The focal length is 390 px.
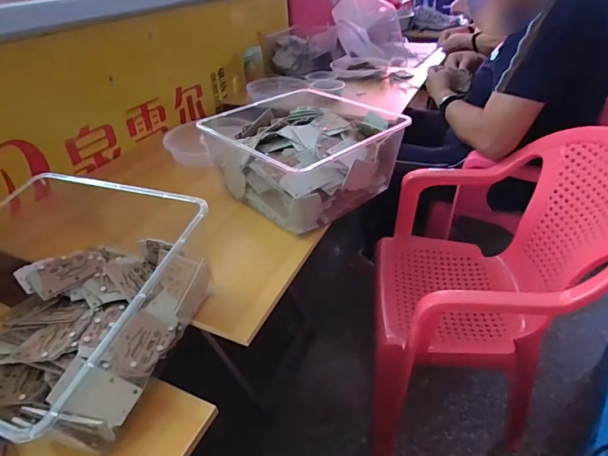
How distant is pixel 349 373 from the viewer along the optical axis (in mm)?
1153

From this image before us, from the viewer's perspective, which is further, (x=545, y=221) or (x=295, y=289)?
(x=295, y=289)

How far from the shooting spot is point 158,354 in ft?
1.578

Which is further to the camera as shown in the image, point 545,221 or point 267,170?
point 545,221

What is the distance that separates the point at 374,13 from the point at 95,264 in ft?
4.818

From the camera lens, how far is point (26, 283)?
540 millimetres

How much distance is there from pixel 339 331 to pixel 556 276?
615 mm

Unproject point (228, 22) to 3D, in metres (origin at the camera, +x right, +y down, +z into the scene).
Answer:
(-0.231, -0.631, 1.208)

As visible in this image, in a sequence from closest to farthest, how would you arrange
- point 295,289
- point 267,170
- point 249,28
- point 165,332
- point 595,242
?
point 165,332
point 267,170
point 595,242
point 295,289
point 249,28

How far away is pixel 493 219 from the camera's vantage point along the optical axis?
3.591 ft

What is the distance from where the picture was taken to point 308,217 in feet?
2.189

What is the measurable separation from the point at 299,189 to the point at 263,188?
3.15 inches

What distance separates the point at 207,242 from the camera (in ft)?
2.254

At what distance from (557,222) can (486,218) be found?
0.298 m

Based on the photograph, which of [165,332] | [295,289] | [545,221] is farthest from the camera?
[295,289]

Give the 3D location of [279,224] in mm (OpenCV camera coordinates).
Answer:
(-43, -5, 691)

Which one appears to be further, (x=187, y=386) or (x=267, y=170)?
(x=187, y=386)

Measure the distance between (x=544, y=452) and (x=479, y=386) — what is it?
0.185 m

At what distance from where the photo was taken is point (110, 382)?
45.2cm

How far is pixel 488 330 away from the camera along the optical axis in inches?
31.35

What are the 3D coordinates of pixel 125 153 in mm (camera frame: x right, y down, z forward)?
(-446, -186, 983)

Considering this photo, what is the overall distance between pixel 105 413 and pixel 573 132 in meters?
0.911

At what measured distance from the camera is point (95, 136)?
0.901 m
